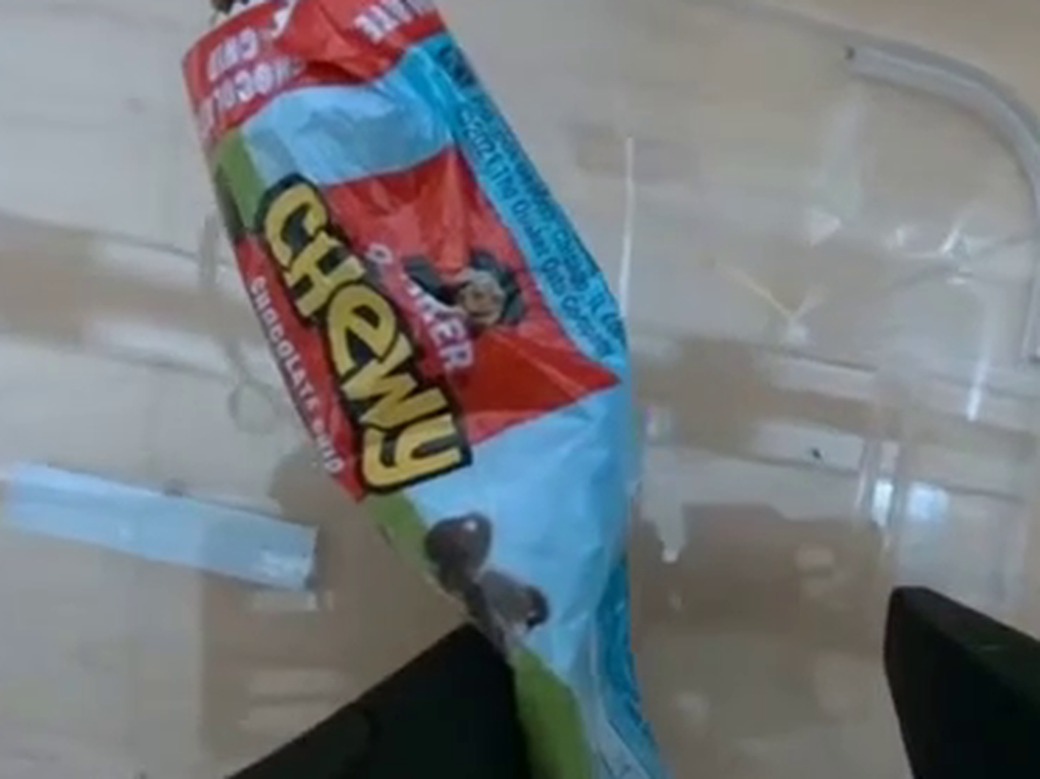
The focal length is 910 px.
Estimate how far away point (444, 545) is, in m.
0.075
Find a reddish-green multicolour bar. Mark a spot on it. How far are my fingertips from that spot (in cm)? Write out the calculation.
Where the fingertips would meet: pixel (721, 621), depth ≈ 10.9 cm
Reddish-green multicolour bar: pixel (438, 379), depth ≈ 7.5 cm
Forward = object depth − fingertip depth = 7.5 − 10.9 = -3.4 cm
Right of the fingertips ≈ -2.7 cm
Down from the fingertips ≈ -2.6 cm
Total distance = √(forward² + right² + down²) = √((-3.4)² + (-2.7)² + (-2.6)²) = 5.1 cm
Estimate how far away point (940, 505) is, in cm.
13.6
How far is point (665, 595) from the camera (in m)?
0.131
